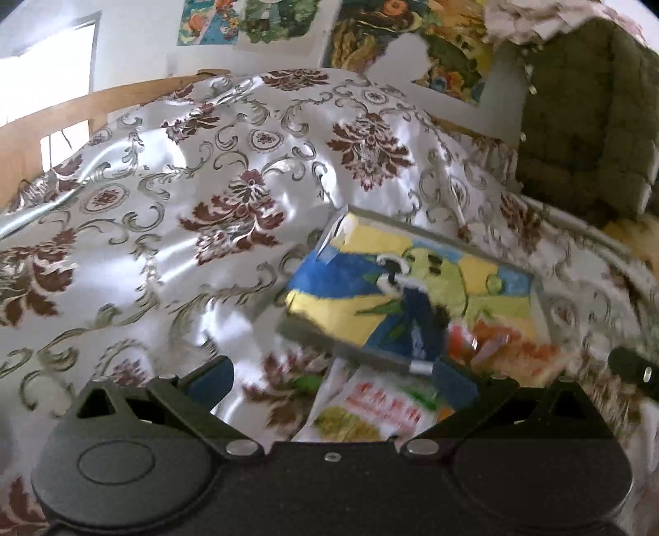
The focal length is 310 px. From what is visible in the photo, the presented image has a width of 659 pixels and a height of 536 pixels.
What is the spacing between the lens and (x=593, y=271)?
16.65 inches

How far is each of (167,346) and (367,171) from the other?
16.90 inches

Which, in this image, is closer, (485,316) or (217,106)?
(485,316)

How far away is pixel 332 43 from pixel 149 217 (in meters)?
0.84

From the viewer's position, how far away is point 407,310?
35.5cm

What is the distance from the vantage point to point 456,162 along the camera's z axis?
1.839 ft

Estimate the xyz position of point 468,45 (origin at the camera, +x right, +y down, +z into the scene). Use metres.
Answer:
(0.445, -0.787, 0.710)

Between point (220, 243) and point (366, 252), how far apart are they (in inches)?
8.38

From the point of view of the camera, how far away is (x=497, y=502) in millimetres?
38

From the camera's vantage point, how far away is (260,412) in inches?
9.84

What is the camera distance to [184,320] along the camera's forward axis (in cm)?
28.6

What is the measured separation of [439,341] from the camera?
12.61 inches

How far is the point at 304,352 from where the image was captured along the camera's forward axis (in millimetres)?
325

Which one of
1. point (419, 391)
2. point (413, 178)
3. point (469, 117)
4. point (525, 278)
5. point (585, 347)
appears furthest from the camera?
point (469, 117)

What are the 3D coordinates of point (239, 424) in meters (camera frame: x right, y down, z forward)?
(-0.079, 0.119, 0.234)

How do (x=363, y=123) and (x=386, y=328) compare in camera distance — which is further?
(x=363, y=123)

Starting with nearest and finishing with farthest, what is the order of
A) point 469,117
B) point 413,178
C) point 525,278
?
point 525,278 → point 413,178 → point 469,117

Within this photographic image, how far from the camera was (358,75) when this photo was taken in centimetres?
67.7

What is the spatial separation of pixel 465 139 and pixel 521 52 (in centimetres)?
37.4

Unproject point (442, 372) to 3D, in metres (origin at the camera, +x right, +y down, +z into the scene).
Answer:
(0.047, 0.037, 0.122)

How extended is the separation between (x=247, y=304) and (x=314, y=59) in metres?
0.89

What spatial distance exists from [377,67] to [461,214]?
0.67m

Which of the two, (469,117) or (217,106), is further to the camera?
(469,117)
